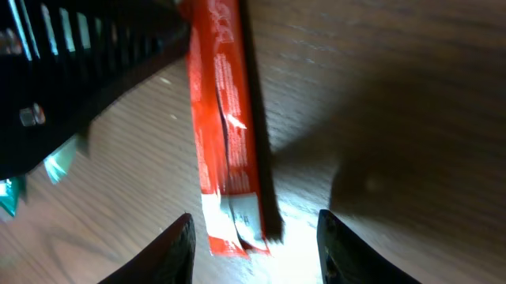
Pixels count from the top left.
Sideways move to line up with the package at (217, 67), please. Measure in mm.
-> 13mm left
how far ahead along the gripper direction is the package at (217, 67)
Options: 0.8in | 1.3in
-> 1.3in
